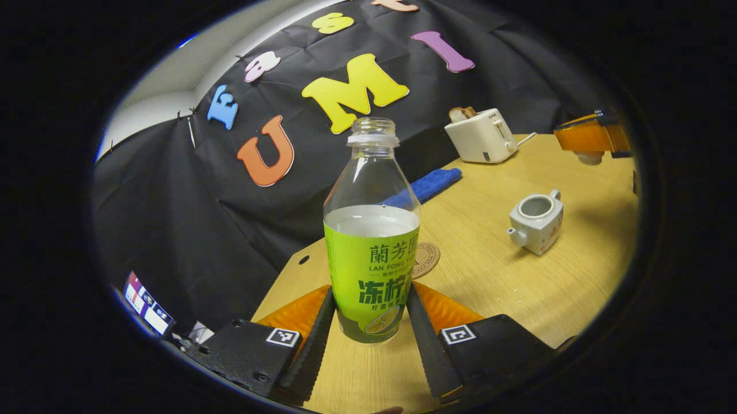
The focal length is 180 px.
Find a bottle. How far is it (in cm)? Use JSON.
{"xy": [372, 230], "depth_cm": 9.4}
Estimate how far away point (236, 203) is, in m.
0.705
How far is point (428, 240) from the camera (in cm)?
32.8
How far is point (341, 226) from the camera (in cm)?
9.8
